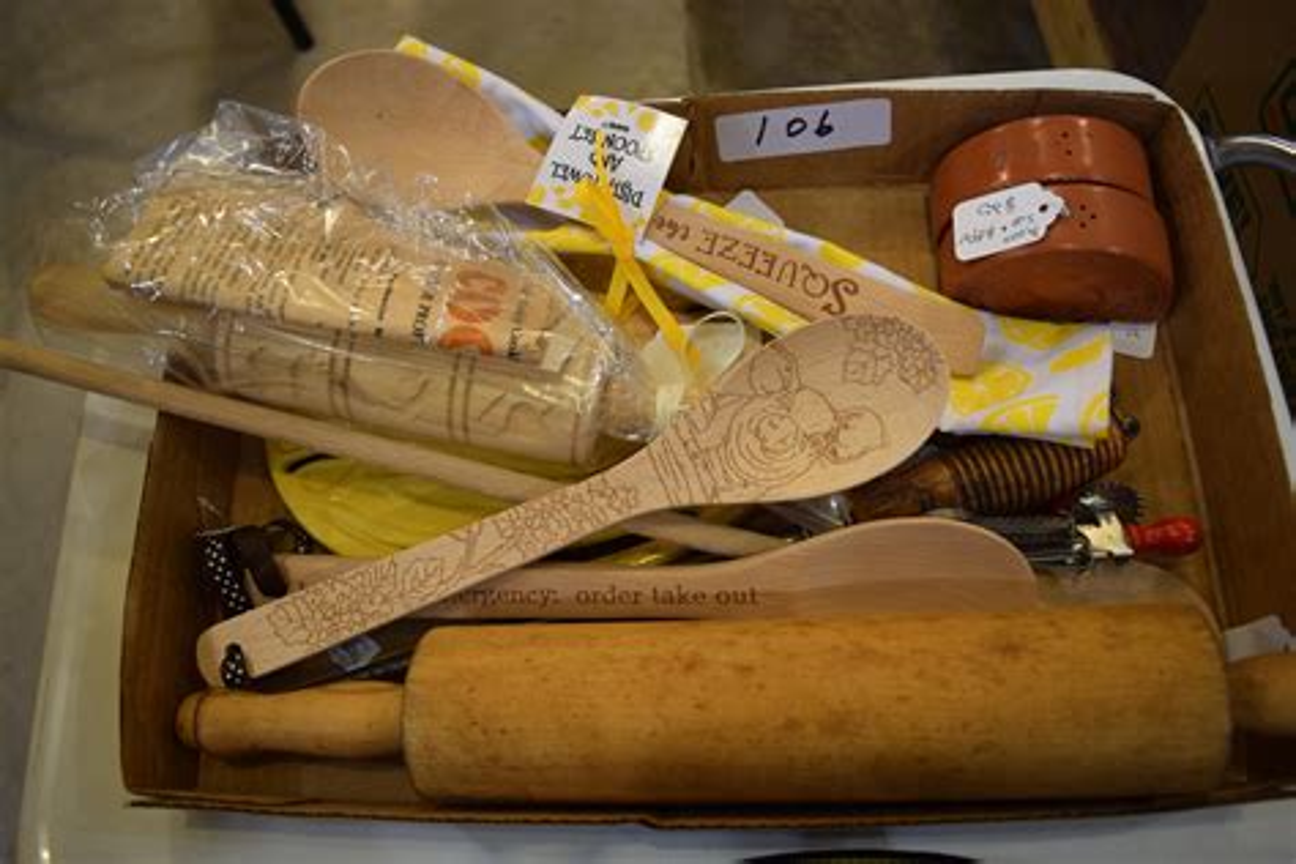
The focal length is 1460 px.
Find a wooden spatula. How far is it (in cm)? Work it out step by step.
Location: (695, 463)
Edge pixels: (203, 665), (941, 359)
Size in pixels = sqrt((941 - 203)**2 + (665 - 359)**2) = 799 px
Actual size ~ 30.2 cm
Depth = focal length * actual size / size in pixels = 1460 * 30.2 / 799 = 55.2 cm
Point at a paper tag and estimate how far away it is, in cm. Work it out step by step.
Location: (805, 129)
Edge pixels: (717, 140), (889, 118)
Size in pixels = sqrt((889 - 717)**2 + (140 - 118)**2) = 173 px
Actual size ~ 7.8 cm
Depth = focal length * actual size / size in pixels = 1460 * 7.8 / 173 = 65.8 cm
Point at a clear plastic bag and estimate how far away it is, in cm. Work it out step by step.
Location: (351, 302)
Edge pixels: (94, 209), (652, 406)
Size in pixels = sqrt((652 - 94)**2 + (406 - 209)**2) = 592 px
Actual size ~ 23.0 cm
Depth = focal length * actual size / size in pixels = 1460 * 23.0 / 592 = 56.7 cm
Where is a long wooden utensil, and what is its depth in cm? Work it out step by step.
Location: (753, 581)
Edge pixels: (288, 586), (1026, 570)
Size in pixels = sqrt((1026 - 288)**2 + (586 - 570)**2) = 738 px
Actual size ~ 27.4 cm
Depth = focal length * actual size / size in pixels = 1460 * 27.4 / 738 = 54.2 cm
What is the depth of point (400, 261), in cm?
57.1
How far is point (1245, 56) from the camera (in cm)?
78.0
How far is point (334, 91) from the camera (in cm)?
65.4
